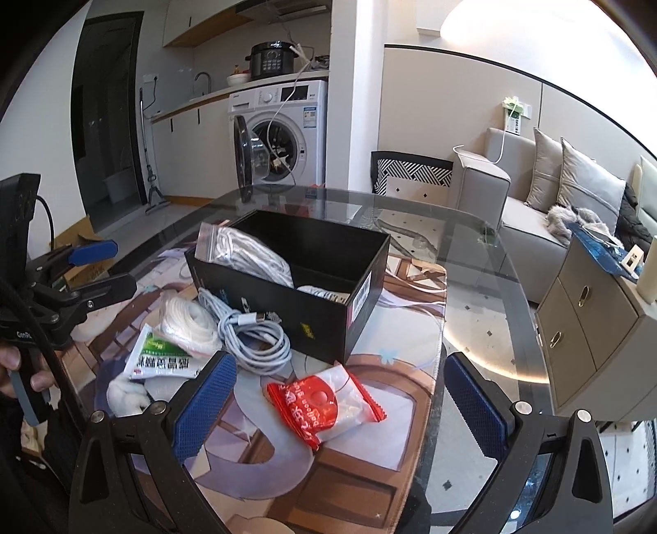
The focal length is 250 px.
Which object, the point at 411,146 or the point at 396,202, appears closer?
the point at 396,202

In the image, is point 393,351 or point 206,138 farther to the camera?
point 206,138

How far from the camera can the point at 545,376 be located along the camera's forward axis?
0.19 metres

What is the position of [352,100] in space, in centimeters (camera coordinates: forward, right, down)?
(93.6, 5.2, -85.3)

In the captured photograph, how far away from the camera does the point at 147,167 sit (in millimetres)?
1597

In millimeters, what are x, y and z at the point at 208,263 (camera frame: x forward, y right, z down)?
(206, -120, -19)

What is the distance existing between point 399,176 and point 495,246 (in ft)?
4.29

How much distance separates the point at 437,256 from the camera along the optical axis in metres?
0.38

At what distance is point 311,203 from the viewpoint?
563 mm

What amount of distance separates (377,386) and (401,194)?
1639 millimetres

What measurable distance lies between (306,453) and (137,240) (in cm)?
191.7

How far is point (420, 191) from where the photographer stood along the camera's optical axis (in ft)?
5.11

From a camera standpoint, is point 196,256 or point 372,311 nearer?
point 196,256

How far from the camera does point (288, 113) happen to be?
1.03 m

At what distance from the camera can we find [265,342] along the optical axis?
22.7 centimetres

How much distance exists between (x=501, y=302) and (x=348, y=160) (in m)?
1.07

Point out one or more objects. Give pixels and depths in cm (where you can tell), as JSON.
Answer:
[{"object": "beige drawer cabinet", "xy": [594, 312]}, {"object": "red-and-white packet", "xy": [325, 402], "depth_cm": 16.2}, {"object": "green-and-white packet", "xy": [164, 357], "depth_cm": 16.9}, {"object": "loose white cable coil", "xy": [255, 332]}, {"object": "bagged white cord", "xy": [184, 323]}, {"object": "black box", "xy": [304, 279], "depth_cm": 30.2}]

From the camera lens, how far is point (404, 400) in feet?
0.60
